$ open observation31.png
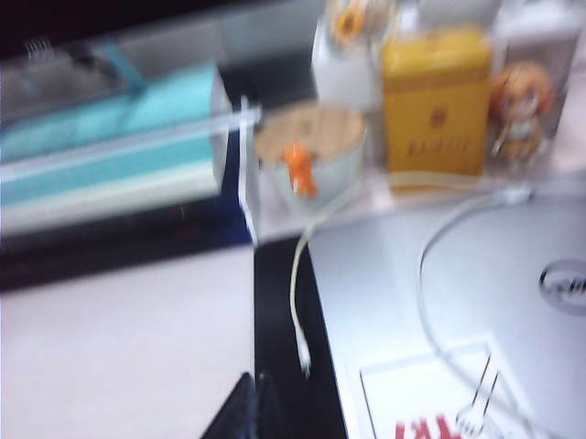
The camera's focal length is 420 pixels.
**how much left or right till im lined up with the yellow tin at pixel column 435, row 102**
right: 11.6 cm

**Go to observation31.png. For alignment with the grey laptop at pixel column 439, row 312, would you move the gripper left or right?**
right

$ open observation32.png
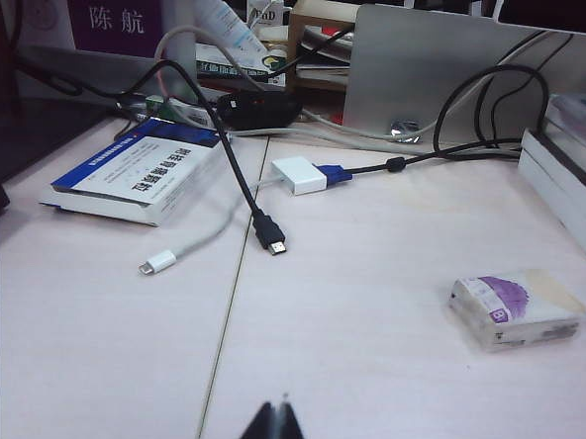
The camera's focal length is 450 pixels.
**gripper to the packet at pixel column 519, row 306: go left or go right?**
right

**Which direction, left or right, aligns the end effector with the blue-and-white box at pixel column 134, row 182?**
left

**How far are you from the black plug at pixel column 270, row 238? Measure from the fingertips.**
29.0 cm

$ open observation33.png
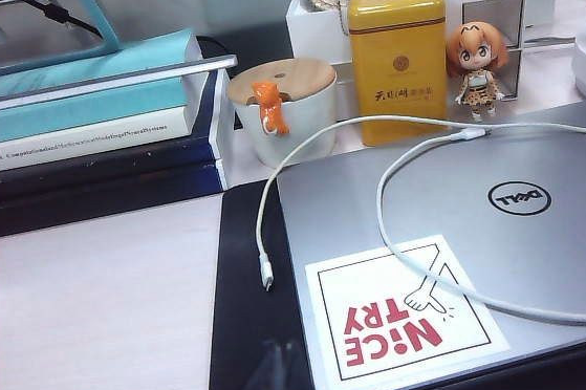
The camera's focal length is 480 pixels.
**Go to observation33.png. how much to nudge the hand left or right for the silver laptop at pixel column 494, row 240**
right: 10.8 cm

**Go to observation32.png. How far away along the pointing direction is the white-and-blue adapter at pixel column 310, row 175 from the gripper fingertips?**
39.1 cm

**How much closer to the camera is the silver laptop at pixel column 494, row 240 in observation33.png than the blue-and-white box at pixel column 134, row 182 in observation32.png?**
11.0 cm

